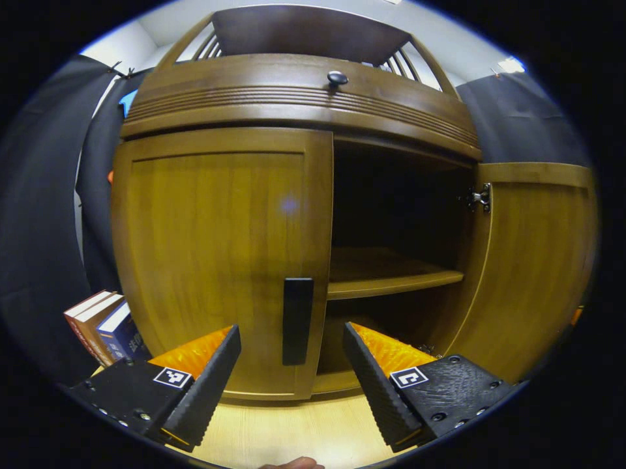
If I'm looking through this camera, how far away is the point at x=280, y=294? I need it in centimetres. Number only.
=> 22.7
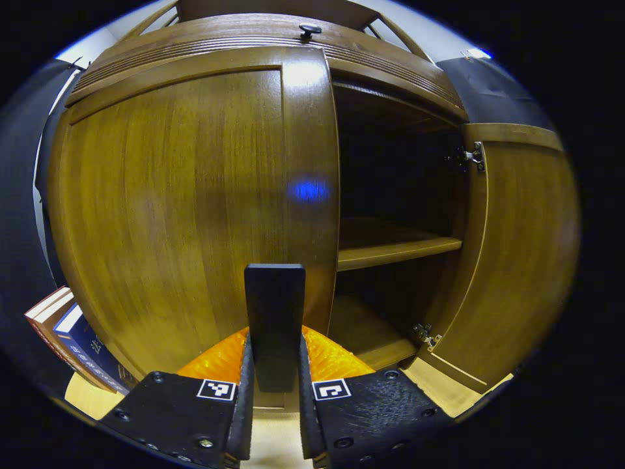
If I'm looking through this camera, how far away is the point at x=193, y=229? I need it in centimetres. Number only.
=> 10.5
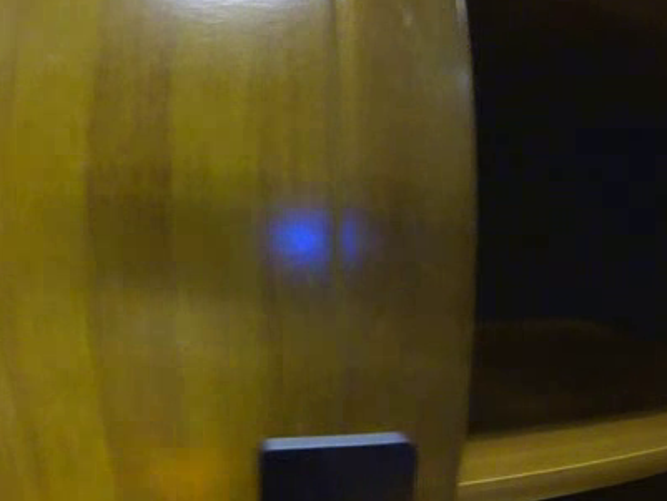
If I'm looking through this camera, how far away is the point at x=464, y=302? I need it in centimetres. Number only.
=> 12.4
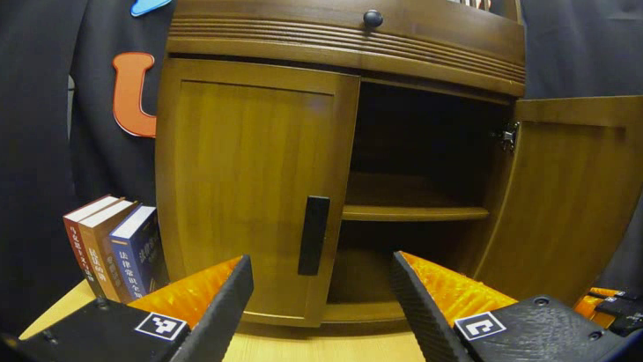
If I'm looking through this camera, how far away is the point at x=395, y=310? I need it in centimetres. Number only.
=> 50.3
